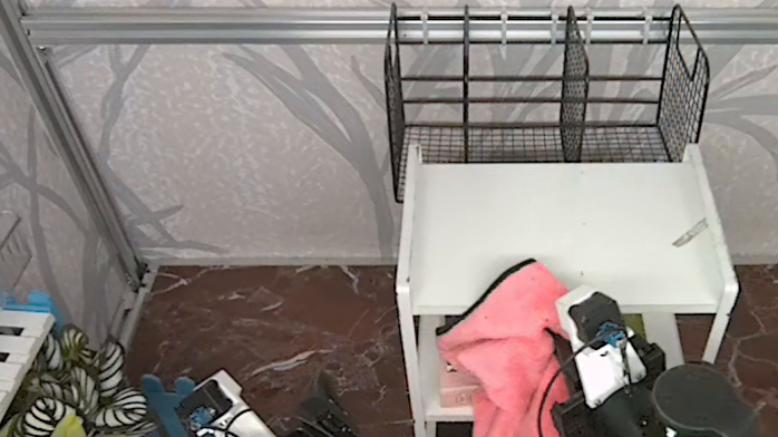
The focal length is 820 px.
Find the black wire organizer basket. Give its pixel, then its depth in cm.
(597, 79), 104.1 cm
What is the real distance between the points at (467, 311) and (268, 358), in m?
0.498
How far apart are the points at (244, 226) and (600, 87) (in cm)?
55.6
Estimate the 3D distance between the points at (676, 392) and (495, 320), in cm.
19.7
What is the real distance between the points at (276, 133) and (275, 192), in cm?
10.5
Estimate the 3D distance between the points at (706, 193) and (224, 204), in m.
0.724
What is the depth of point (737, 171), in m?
1.166
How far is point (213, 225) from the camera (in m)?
1.222
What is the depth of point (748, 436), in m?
0.531
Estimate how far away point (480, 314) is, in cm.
70.5
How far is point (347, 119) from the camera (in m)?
1.088
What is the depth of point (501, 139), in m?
1.122
